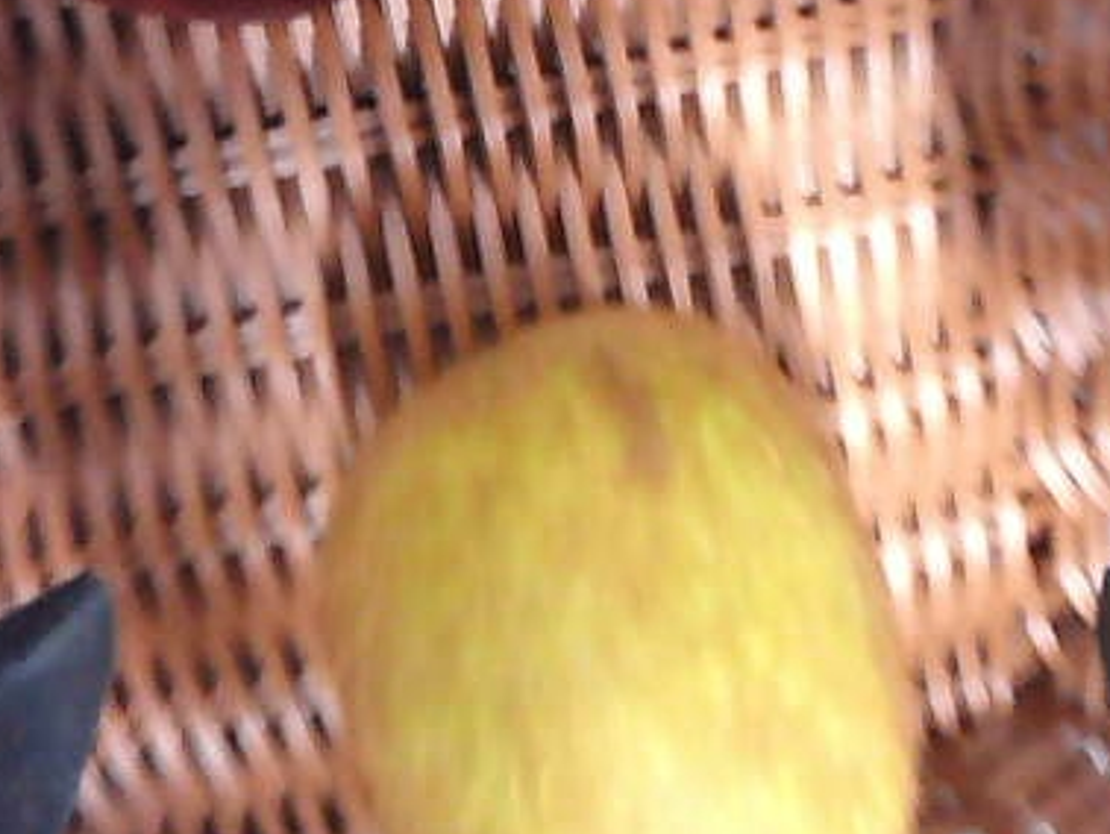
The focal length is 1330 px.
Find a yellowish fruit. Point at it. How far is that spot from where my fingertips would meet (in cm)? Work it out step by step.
Where the fingertips would meet: at (623, 603), depth ~ 12.3 cm
Yellowish fruit: at (621, 650), depth ~ 11.9 cm
Forward = object depth - fingertip depth = 11.9 - 12.3 = -0.4 cm
Right of the fingertips ~ 0.0 cm
Down from the fingertips ~ 0.3 cm
Distance = sqrt(forward**2 + right**2 + down**2) = sqrt((-0.4)**2 + 0.0**2 + 0.3**2) = 0.5 cm
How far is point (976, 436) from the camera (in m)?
0.171
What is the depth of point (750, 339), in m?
0.166
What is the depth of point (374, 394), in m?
0.162
